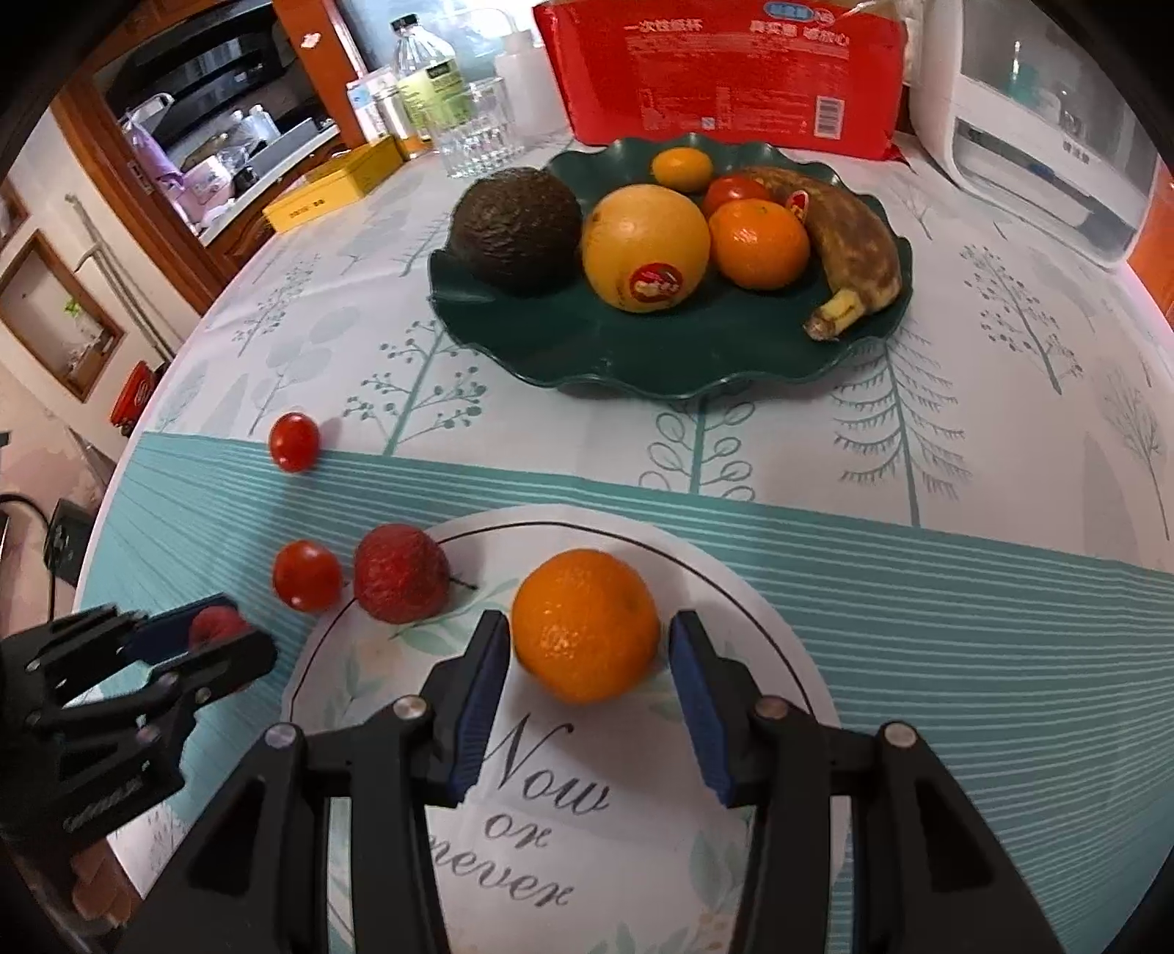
**With the origin at the browned banana and x increasing to the right in the image, is the dark avocado's x coordinate negative or positive? Return JSON.**
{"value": "negative"}

**If something is placed just right of the browned banana in the picture, is it on the side of the browned banana that faces the round orange mandarin @ x=585, y=624? Return JSON.**
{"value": "no"}

**A gripper starting at the camera moves straight at a fixed speed. Which of the round orange mandarin @ x=585, y=624 or the dark avocado takes more time to reach? Return JSON.**
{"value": "the dark avocado"}

